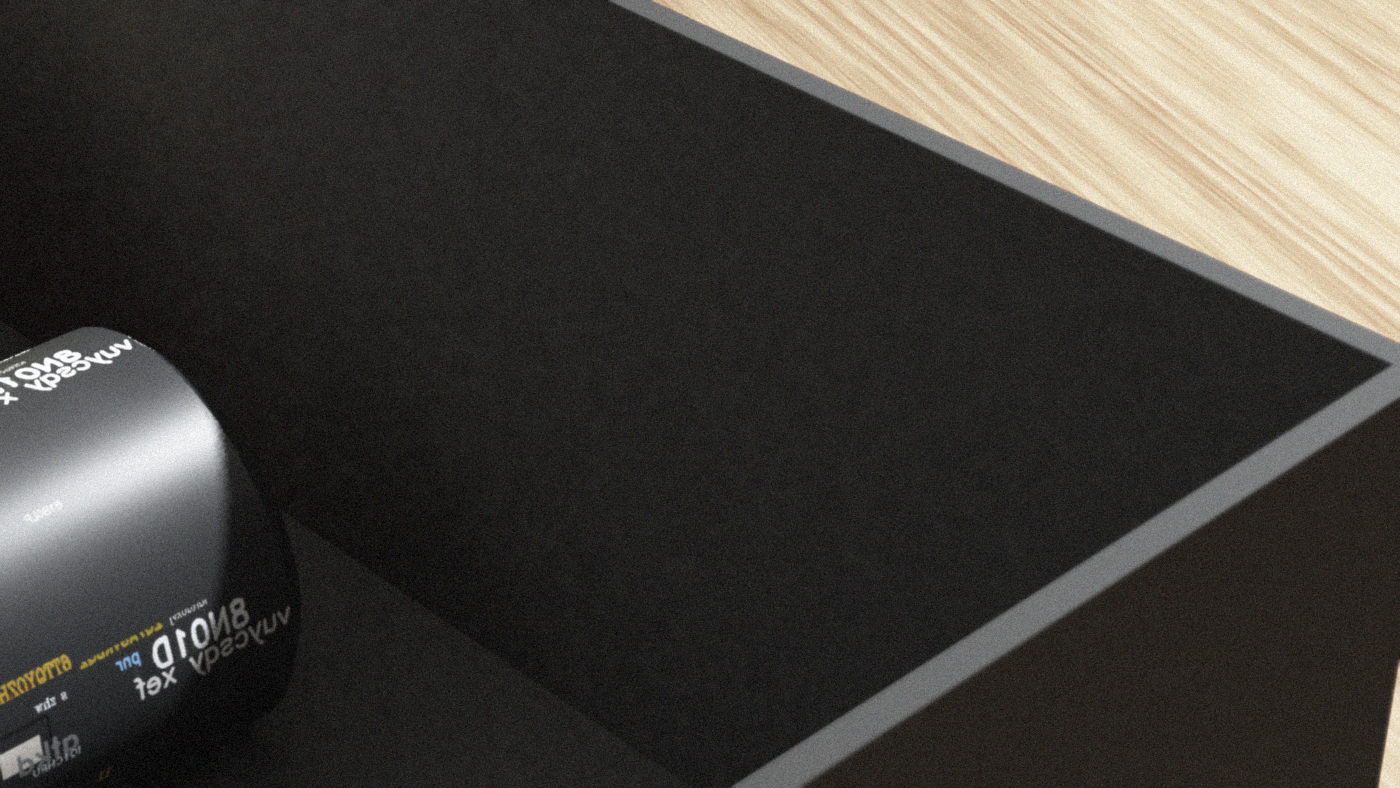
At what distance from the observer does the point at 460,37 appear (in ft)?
1.870

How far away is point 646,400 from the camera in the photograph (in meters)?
0.571

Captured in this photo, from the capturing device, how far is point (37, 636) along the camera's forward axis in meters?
0.547

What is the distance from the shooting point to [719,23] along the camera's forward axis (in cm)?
91.0

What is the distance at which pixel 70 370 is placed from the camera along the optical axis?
58.0cm

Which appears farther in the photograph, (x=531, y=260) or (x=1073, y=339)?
(x=531, y=260)

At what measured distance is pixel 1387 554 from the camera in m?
0.445

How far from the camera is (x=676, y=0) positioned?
3.028 ft

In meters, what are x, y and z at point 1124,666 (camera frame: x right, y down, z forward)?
(0.056, 0.036, 0.401)

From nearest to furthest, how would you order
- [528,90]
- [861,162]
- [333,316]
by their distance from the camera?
[861,162]
[528,90]
[333,316]

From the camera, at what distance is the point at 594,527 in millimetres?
600

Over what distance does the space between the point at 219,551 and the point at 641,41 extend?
0.419ft

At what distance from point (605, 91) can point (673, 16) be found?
0.023 metres

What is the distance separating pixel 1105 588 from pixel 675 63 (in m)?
0.170

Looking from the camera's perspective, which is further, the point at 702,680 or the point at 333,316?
the point at 333,316

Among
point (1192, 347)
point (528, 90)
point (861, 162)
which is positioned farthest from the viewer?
point (528, 90)

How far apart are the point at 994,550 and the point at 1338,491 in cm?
9.8

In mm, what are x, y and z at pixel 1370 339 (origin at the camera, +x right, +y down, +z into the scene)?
(97, -8, 440)

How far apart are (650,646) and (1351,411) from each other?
0.211m

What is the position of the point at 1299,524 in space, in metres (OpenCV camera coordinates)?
(0.083, 0.018, 0.421)

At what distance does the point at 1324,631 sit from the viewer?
440mm

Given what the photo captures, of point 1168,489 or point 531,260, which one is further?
point 531,260

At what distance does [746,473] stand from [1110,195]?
29.3 cm
